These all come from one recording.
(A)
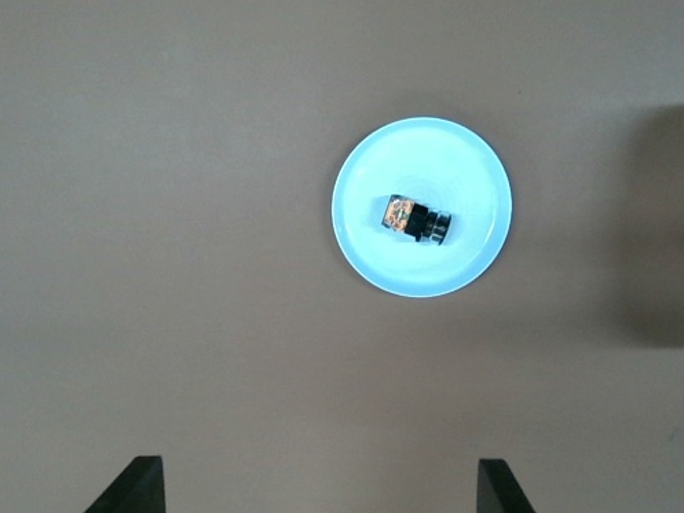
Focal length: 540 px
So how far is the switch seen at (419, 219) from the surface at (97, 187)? 35.6 centimetres
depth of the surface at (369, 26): 55.3 centimetres
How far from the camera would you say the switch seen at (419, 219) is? 54.3 centimetres
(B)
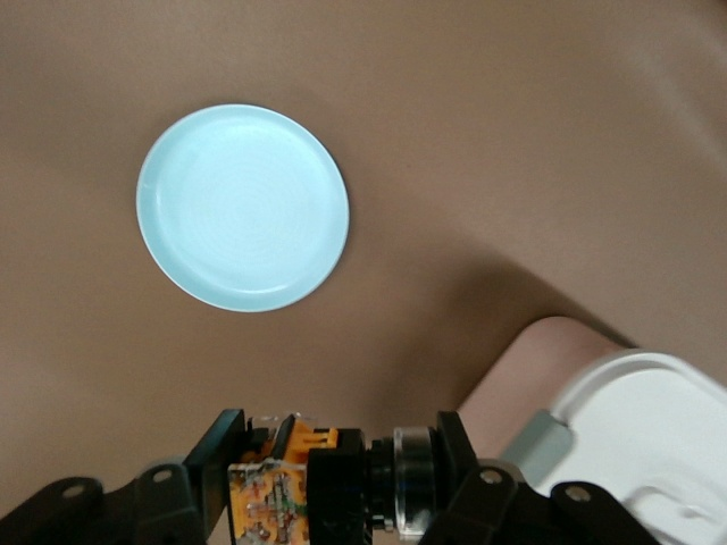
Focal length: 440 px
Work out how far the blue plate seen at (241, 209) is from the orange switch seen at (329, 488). 32.3 centimetres
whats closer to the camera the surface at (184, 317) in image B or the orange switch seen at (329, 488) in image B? The orange switch seen at (329, 488) in image B
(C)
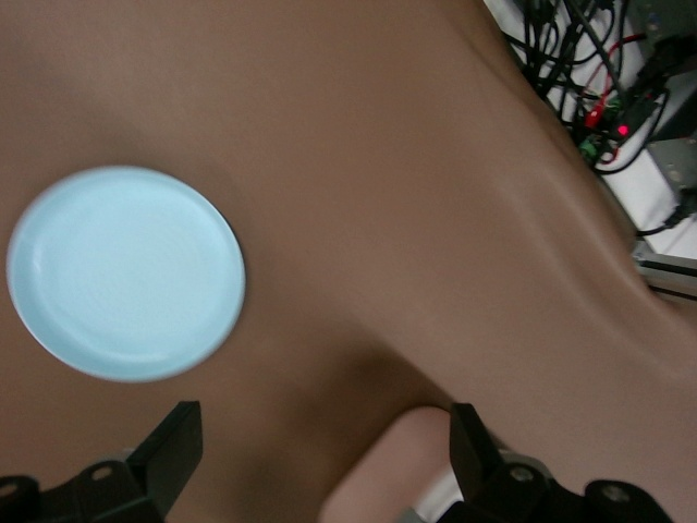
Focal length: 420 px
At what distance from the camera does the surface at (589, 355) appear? 52.7 centimetres
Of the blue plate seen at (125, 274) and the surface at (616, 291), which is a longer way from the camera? The surface at (616, 291)
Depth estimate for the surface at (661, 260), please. 49.9 centimetres
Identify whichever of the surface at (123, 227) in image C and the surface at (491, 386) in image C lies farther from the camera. The surface at (491, 386) in image C
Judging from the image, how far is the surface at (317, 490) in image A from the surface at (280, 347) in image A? 18.5 centimetres
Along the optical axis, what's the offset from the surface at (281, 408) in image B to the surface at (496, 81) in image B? -8.5 centimetres
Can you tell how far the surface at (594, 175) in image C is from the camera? 48.9 centimetres
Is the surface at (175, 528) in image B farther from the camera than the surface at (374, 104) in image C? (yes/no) No
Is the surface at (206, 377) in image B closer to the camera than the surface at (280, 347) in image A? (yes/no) Yes
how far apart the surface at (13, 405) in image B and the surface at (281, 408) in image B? 27.5 centimetres
